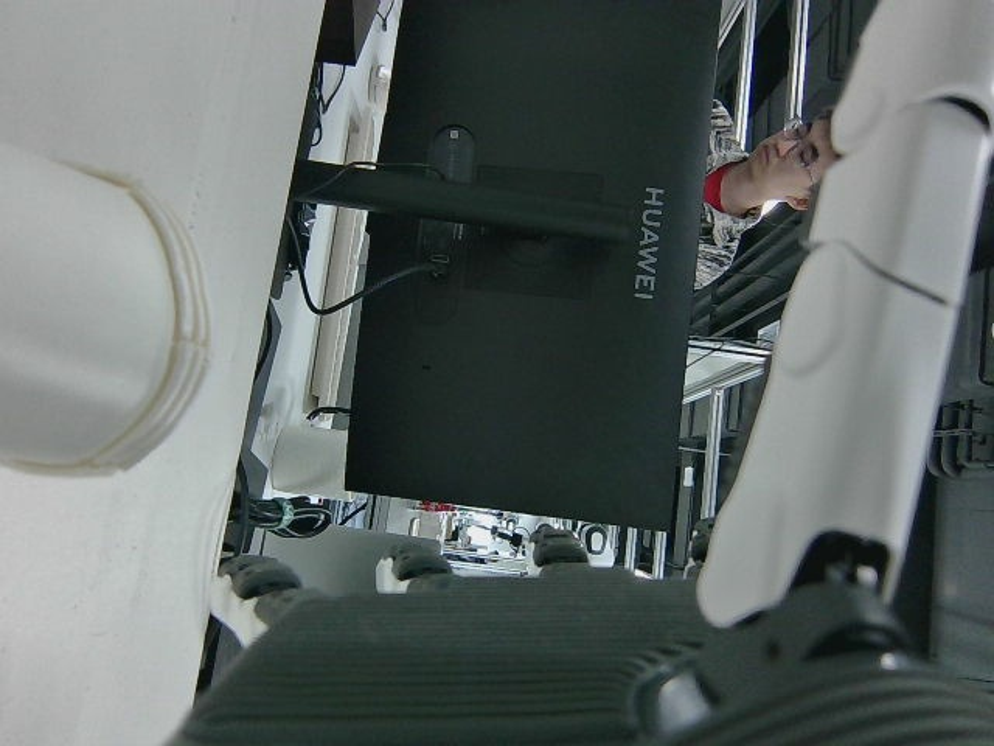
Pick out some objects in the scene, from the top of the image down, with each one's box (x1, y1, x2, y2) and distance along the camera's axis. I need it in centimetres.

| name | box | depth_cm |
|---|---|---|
| black computer monitor | [346, 0, 721, 528] | 67.7 |
| white cylinder | [270, 424, 351, 500] | 83.6 |
| black cable | [239, 496, 335, 538] | 62.0 |

